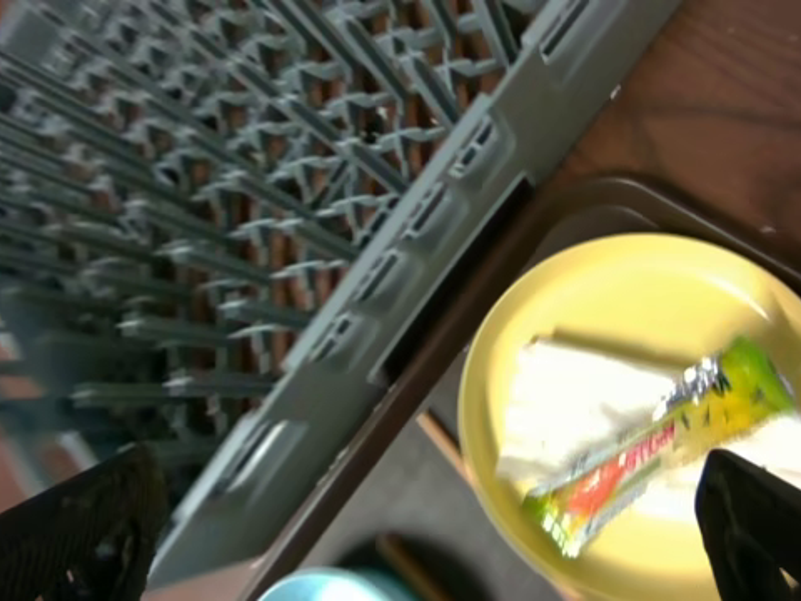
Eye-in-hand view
Question: Which side should I shove the grey dish rack at (212, 174) from, right or left, so it slides out of the frame across the more distant side edge?
Answer: Left

Question: Taking min over x of the image's centre point and the grey dish rack at (212, 174), which would be picked, the centre or the object?
Answer: The object

